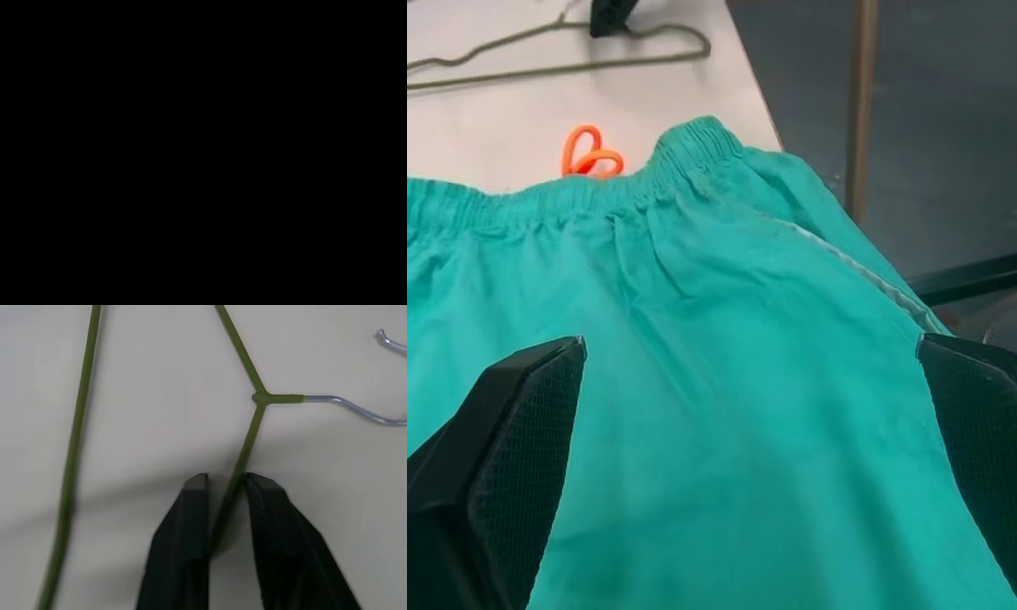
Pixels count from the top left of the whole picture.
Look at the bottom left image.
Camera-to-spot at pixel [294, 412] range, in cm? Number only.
10.9
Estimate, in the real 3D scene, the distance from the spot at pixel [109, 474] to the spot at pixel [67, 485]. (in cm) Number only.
1.6
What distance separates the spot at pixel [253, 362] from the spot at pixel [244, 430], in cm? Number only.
3.3
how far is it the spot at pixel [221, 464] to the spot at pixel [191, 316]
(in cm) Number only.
7.4
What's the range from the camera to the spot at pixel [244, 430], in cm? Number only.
10.6
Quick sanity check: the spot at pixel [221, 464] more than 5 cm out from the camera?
Yes
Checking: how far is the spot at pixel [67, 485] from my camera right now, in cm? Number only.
9.7
